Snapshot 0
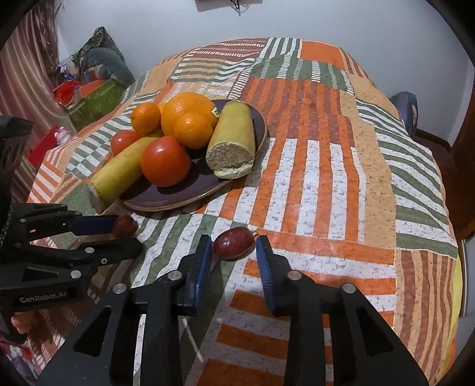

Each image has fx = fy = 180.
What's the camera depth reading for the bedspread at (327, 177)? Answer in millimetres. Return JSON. {"result_mm": 138}
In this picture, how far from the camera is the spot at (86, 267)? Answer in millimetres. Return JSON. {"result_mm": 80}
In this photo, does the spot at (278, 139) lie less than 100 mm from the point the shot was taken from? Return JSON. {"result": false}
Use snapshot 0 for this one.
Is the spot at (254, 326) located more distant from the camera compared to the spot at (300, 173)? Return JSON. {"result": false}
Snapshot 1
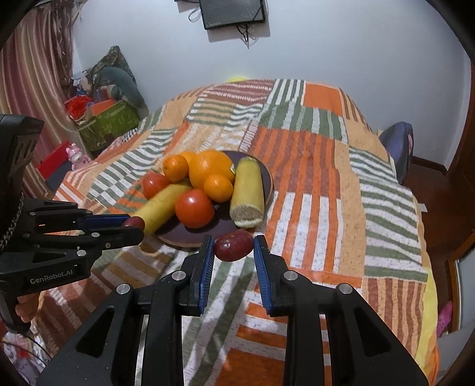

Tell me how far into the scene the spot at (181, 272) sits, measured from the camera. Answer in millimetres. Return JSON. {"result_mm": 80}
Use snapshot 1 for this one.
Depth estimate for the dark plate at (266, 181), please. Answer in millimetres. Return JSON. {"result_mm": 251}
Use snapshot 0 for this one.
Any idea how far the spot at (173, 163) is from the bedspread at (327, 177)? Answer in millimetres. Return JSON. {"result_mm": 131}
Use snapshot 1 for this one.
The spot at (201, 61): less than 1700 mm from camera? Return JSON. {"result": true}
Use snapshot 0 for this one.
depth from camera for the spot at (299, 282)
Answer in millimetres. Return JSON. {"result_mm": 72}
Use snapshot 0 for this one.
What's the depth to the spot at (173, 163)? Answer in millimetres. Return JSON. {"result_mm": 151}
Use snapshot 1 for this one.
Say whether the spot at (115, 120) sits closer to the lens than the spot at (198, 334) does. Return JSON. {"result": false}
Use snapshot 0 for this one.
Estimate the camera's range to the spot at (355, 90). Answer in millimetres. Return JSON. {"result_mm": 247}
